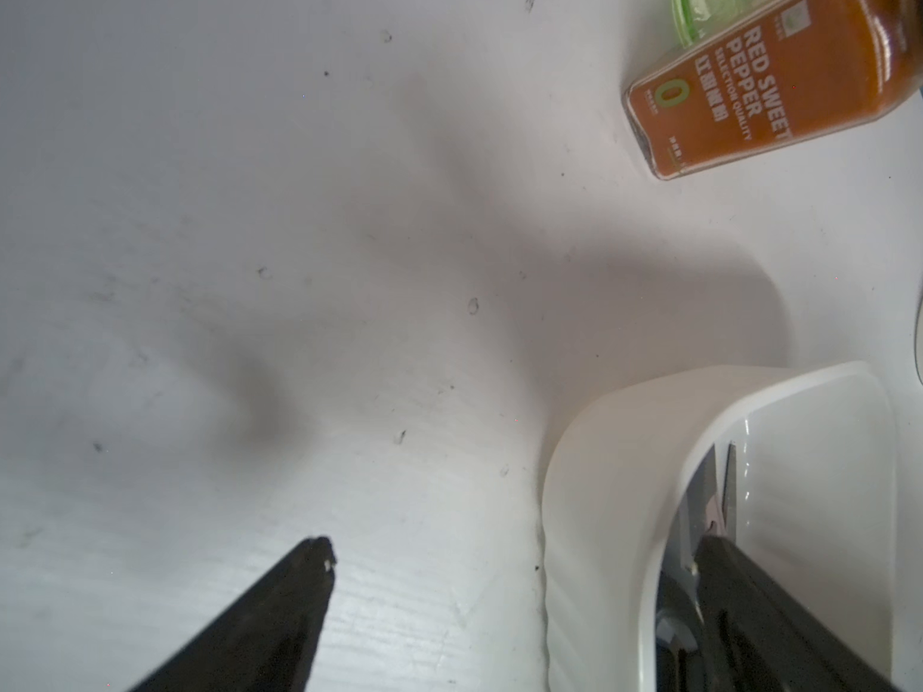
if the hand moves 20 cm straight ahead, does it still fall short of the orange spice bottle -> No.
Is the orange spice bottle right of the gripper or left of it? -> Right.
